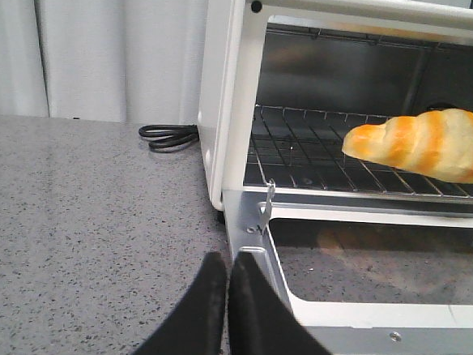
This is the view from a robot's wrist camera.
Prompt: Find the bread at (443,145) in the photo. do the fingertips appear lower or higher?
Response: lower

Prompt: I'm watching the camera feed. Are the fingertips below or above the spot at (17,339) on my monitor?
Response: above

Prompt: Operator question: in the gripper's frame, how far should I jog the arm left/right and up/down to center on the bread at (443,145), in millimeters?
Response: 166 mm right; 20 mm down

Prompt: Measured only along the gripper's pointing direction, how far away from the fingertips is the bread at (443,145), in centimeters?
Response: 19.6 cm

